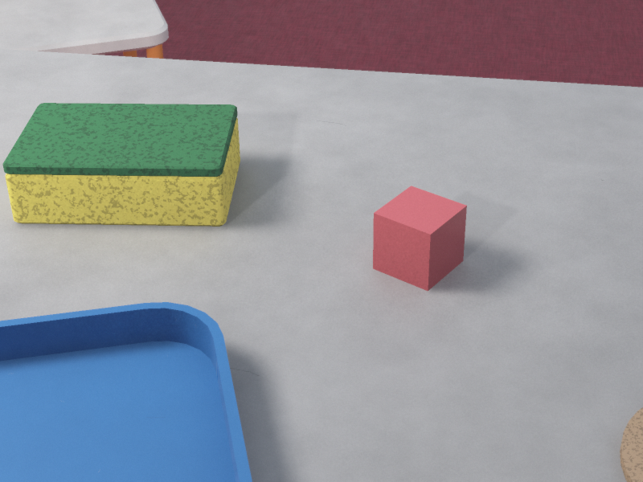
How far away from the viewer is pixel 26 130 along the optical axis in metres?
0.603

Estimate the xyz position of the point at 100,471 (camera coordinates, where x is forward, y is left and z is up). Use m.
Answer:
(0.431, 0.086, -0.090)

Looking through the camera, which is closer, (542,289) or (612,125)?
(542,289)

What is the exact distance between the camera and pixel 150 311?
19.29 inches

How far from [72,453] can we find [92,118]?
9.22 inches

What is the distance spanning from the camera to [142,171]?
1.864 feet

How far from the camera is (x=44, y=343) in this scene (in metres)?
0.489

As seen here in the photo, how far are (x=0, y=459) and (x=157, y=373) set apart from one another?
2.99 inches

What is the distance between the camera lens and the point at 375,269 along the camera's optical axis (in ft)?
1.804

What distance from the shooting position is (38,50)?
1.820 metres

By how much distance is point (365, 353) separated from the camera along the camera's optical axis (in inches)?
19.47

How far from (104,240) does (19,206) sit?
1.97 inches

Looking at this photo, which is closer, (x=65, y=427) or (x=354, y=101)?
(x=65, y=427)

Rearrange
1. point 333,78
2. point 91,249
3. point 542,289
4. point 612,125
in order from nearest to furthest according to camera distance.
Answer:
point 542,289
point 91,249
point 612,125
point 333,78

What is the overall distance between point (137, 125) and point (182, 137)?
0.030 meters

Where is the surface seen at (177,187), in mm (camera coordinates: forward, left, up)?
(572, 75, 28)

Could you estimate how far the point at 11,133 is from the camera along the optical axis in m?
0.681
